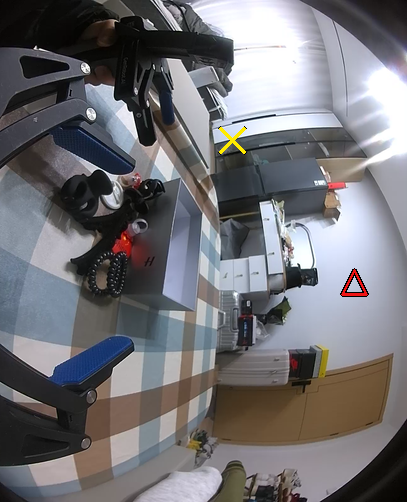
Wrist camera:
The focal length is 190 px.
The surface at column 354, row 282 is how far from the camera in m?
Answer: 1.57 meters
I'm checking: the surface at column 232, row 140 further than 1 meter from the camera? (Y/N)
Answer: Y
